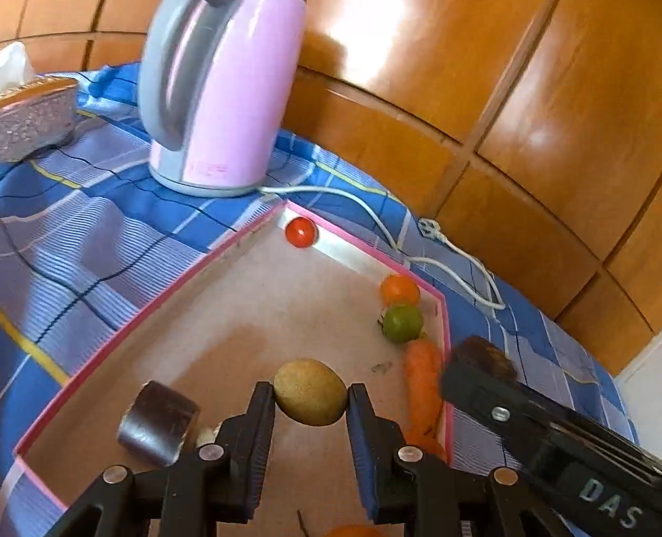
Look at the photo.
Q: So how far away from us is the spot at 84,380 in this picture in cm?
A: about 10.2 cm
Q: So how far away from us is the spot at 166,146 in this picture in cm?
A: about 26.7 cm
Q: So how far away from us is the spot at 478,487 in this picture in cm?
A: about 6.3 cm
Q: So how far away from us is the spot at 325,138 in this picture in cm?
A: about 48.6 cm
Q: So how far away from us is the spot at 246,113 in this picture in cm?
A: about 28.2 cm
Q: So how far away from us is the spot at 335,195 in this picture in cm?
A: about 44.9 cm
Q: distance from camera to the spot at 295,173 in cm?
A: about 46.1 cm
